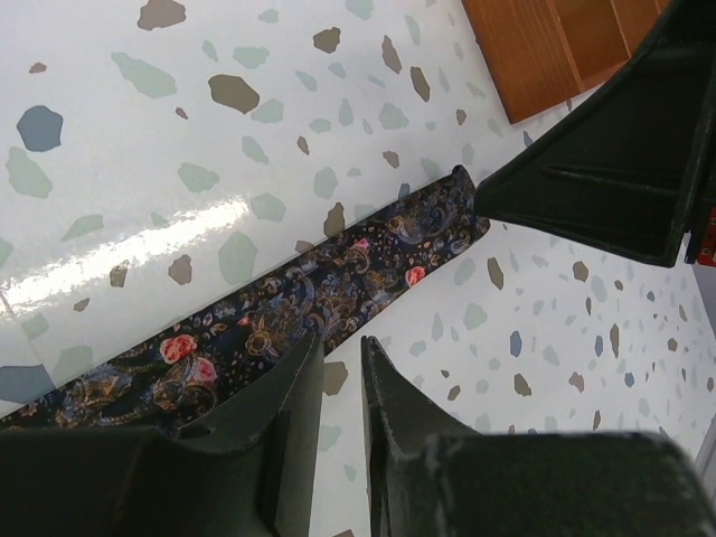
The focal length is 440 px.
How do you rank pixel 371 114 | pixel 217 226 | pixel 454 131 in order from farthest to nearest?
pixel 454 131 → pixel 371 114 → pixel 217 226

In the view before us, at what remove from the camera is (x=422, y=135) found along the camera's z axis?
24.3cm

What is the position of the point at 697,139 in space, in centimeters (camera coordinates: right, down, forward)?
(9.5, -3.8, 12.3)

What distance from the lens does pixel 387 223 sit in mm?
209

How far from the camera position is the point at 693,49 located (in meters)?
0.122

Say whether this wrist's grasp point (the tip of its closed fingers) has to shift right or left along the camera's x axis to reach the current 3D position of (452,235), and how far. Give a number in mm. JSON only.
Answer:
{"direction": "right", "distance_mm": 54}

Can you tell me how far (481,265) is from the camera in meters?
0.259

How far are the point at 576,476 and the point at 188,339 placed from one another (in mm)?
147

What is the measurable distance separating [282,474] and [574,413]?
11.23 inches

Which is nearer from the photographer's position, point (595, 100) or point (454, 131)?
point (595, 100)

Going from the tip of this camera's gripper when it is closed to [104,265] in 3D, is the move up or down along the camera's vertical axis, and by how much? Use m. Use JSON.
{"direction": "up", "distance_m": 0.027}

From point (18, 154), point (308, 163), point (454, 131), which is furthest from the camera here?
point (454, 131)

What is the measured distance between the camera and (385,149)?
0.226 m

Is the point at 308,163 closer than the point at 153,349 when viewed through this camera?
No

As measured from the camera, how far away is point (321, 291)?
185 millimetres

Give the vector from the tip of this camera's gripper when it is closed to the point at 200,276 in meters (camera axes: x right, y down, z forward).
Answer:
(-0.054, -0.023, 0.017)

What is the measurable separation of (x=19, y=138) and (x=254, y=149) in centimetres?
7.9

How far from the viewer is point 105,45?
0.509ft

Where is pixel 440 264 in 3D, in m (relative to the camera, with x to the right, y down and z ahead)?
(0.038, -0.004, 0.224)

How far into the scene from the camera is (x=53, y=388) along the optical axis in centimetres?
13.5

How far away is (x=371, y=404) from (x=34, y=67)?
0.155 metres

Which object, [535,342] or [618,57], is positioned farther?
[618,57]

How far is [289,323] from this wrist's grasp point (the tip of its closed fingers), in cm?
3.4

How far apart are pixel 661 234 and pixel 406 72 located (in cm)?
15.7

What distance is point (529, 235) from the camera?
0.954ft

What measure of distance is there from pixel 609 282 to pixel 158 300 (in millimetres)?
330

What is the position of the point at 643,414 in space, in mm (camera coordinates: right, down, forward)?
(228, 117, 353)
